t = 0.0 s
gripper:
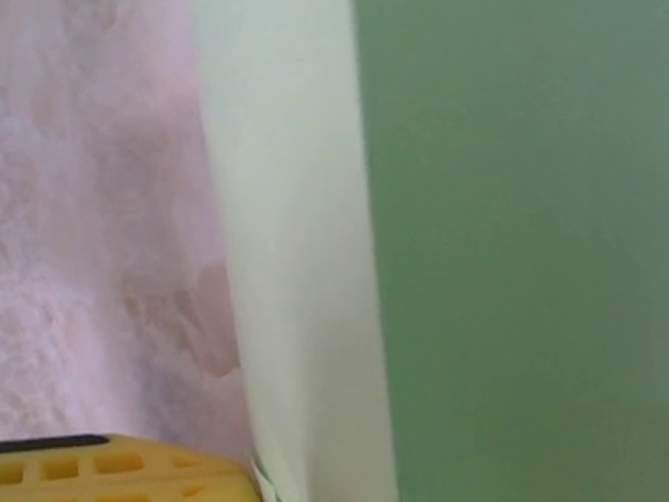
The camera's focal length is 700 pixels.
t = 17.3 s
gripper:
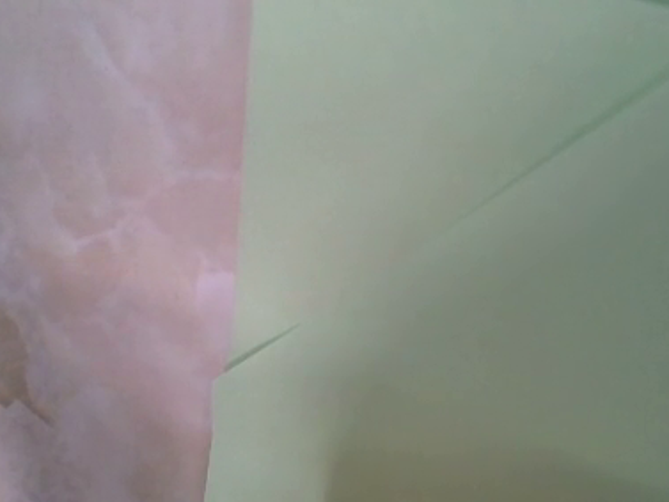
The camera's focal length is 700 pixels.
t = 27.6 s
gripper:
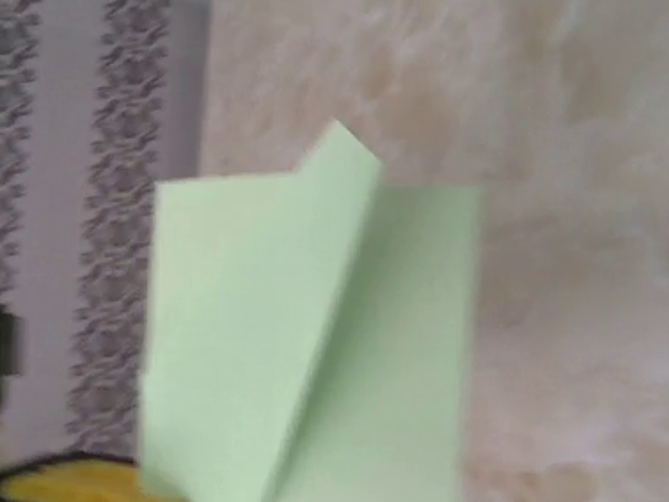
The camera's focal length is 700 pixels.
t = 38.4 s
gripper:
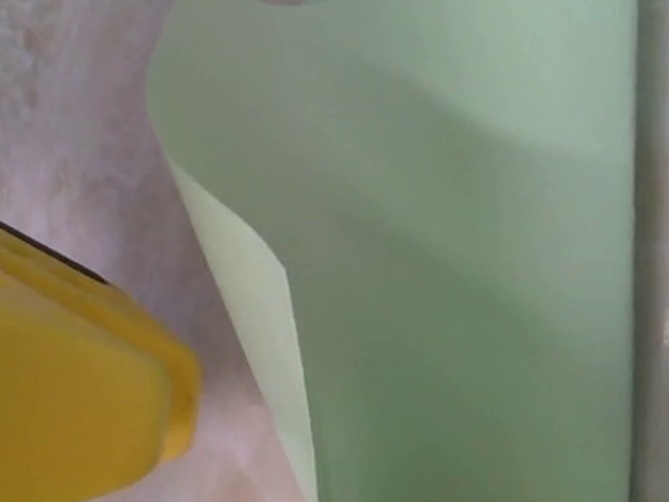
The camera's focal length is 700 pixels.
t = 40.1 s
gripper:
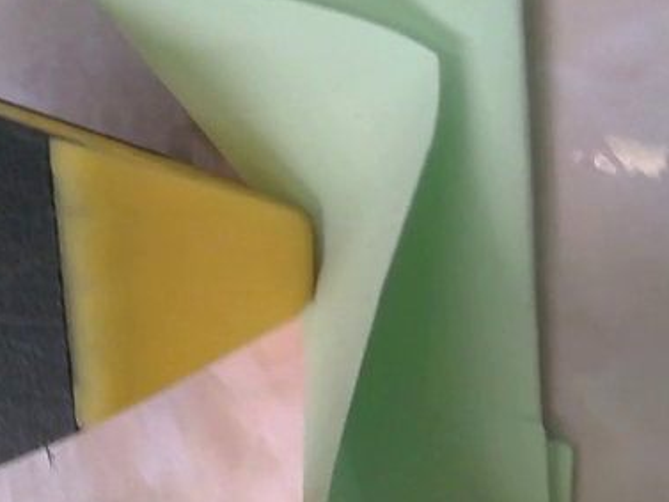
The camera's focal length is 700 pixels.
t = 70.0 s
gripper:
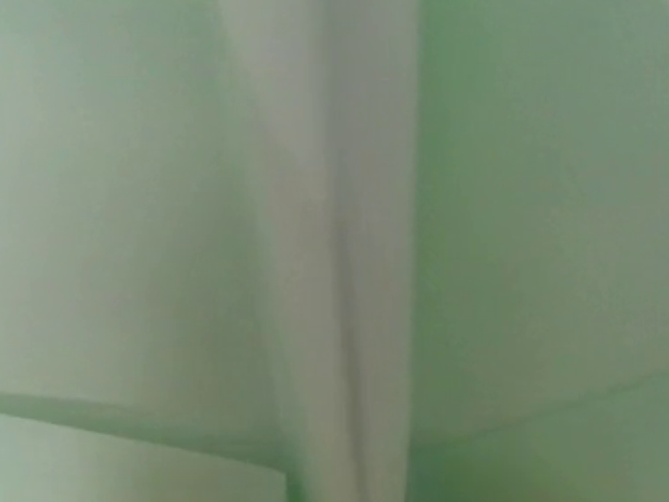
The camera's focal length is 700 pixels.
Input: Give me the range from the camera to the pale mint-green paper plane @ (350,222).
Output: It's about 9.3 centimeters away.
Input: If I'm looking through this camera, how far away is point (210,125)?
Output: Depth: 9.4 centimeters.
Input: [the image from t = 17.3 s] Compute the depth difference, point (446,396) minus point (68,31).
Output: Around -3.5 centimeters, I think.
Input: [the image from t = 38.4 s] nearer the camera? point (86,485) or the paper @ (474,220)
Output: Point (86,485).
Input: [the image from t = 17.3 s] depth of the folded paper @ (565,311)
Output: 6.1 centimeters, roughly.
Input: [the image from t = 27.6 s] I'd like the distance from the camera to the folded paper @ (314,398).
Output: It's roughly 17.1 centimeters from the lens.
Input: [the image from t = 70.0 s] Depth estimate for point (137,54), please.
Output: Close to 9.3 centimeters.
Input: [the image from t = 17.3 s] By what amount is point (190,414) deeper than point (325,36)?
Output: Roughly 3.6 centimeters.
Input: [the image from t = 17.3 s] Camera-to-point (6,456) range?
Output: Depth: 17.8 centimeters.
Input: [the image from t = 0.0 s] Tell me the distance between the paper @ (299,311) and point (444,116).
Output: My estimate is 4.3 centimeters.
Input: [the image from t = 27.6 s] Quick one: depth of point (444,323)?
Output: Depth: 16.2 centimeters.
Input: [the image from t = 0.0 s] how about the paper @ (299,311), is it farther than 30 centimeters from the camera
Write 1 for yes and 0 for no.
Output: 0
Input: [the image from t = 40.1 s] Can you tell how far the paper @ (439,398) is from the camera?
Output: The camera is 8.8 centimeters from the paper @ (439,398).
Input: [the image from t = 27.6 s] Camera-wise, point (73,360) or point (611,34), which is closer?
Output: It looks like point (611,34) is nearer.
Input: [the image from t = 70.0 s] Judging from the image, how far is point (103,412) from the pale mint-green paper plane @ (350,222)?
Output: I get 4.2 centimeters.
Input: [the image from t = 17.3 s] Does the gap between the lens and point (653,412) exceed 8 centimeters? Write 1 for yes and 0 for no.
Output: 0
